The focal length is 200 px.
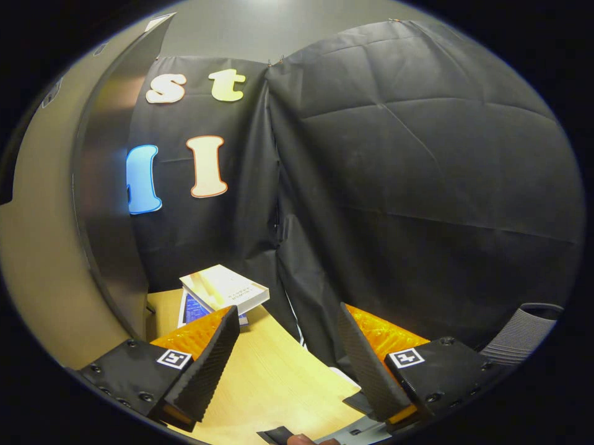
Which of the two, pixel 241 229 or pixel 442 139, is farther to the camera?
pixel 241 229

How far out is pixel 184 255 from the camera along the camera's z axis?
0.70 m

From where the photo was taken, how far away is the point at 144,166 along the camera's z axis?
52.2 centimetres

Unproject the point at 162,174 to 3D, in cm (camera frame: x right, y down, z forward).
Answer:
(-50.5, -21.2, 60.2)

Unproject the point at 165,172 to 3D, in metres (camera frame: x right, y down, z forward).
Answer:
(-0.495, -0.221, 0.610)

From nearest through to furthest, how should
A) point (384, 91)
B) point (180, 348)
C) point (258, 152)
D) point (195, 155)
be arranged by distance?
point (180, 348)
point (384, 91)
point (195, 155)
point (258, 152)

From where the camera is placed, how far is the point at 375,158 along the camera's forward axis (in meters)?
0.51

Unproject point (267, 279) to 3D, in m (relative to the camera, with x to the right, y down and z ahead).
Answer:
(-0.134, 0.300, 0.877)

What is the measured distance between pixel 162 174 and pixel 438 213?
904 mm

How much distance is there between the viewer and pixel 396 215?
503 millimetres

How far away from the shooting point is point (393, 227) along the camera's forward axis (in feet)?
1.69

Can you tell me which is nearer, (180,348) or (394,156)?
(180,348)

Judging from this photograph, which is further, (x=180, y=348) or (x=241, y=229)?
(x=241, y=229)

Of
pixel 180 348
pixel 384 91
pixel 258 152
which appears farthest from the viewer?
pixel 258 152

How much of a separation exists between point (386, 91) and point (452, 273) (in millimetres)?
611

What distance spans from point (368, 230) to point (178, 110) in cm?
91.1

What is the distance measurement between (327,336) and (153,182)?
3.442 ft

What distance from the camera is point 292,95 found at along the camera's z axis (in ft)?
2.21

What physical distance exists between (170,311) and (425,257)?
0.80 metres

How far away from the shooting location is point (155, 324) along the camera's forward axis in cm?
40.8

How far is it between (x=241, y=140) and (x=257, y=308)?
0.79m

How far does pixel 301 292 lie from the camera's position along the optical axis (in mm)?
815

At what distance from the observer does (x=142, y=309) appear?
0.33 metres
